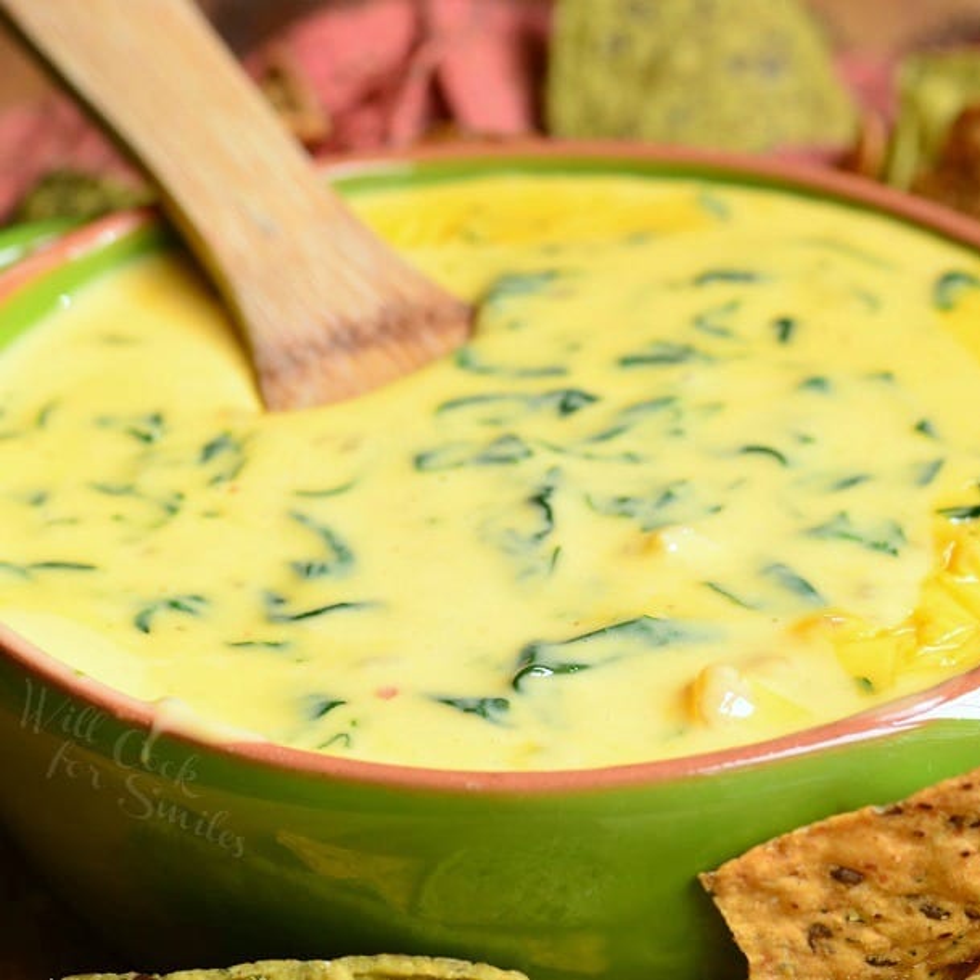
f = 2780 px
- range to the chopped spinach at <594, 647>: 302mm.
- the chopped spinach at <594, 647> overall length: 19mm.
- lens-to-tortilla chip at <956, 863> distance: 290mm.
